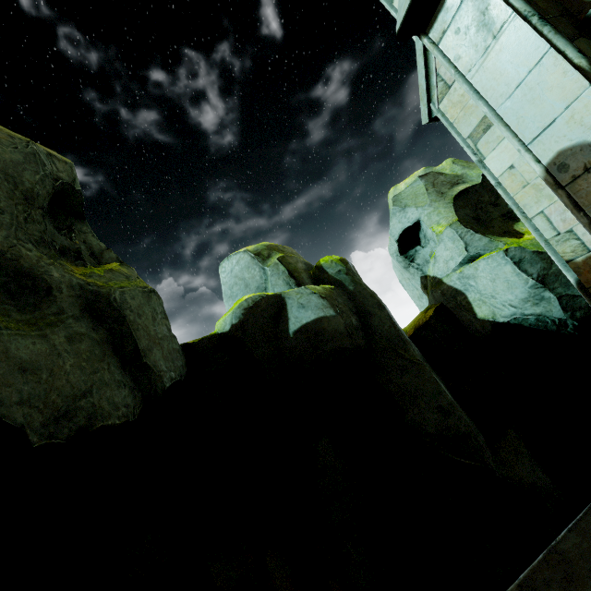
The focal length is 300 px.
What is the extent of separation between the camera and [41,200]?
3600 millimetres

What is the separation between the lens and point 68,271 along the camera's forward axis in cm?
355

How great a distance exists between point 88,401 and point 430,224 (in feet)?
24.4

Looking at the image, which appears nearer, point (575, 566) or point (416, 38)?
point (575, 566)

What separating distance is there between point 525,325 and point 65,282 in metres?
7.47

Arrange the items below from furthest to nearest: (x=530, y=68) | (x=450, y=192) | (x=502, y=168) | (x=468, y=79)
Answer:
(x=450, y=192), (x=502, y=168), (x=468, y=79), (x=530, y=68)

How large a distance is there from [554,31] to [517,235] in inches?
188

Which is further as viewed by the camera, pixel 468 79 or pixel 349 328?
pixel 349 328

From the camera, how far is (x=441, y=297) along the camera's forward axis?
270 inches

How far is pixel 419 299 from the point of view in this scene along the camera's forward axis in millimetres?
9438

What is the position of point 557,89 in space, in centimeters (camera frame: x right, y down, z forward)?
(246, -194, 278)

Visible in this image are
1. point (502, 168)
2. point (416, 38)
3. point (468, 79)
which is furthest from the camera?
point (416, 38)

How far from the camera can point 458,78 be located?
348cm

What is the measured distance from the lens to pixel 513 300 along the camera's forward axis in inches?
222

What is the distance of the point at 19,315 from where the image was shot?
9.58ft

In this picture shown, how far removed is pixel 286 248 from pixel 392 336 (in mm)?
3658

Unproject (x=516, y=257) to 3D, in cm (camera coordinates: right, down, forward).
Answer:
(413, -72, 552)

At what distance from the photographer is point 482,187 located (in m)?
7.46

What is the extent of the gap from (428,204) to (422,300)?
317 centimetres

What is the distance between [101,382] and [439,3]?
5770mm

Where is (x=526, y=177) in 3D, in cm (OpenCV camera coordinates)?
(346, -176, 441)

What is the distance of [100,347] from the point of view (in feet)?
11.3

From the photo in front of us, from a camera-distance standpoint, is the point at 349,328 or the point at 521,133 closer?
the point at 521,133
